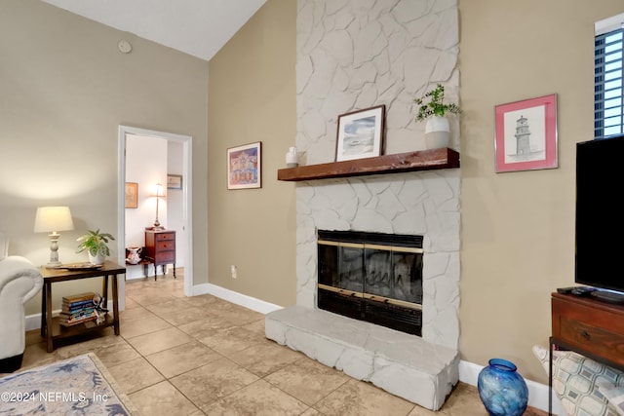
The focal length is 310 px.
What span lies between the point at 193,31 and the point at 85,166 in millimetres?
2044

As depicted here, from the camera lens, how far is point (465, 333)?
218 centimetres

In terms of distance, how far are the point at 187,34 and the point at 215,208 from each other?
2219 millimetres

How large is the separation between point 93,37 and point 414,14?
11.2 feet

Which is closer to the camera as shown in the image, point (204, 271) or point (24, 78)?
point (24, 78)

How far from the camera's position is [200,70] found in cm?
433

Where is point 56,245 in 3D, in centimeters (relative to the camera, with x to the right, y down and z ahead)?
(-254, 37, 309)

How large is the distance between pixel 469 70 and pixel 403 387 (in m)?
2.15

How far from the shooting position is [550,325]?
185 centimetres

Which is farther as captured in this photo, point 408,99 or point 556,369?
point 408,99

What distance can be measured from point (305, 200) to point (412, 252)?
121 centimetres

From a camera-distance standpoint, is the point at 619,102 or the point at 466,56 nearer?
the point at 619,102

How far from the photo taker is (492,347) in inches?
81.0

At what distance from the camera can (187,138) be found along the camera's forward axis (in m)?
4.22

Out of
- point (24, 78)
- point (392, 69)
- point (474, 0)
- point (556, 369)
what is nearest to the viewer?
point (556, 369)

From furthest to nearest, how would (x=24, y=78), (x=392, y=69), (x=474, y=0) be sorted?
(x=24, y=78) > (x=392, y=69) > (x=474, y=0)

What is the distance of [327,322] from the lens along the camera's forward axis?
268 centimetres

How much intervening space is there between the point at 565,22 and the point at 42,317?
467cm

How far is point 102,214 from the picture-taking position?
355 centimetres

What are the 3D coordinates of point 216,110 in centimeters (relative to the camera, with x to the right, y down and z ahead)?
(-130, -134, 427)

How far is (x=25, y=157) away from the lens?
122 inches

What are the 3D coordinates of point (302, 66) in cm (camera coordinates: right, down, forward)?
(-10, -146, 321)

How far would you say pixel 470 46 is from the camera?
7.01 ft
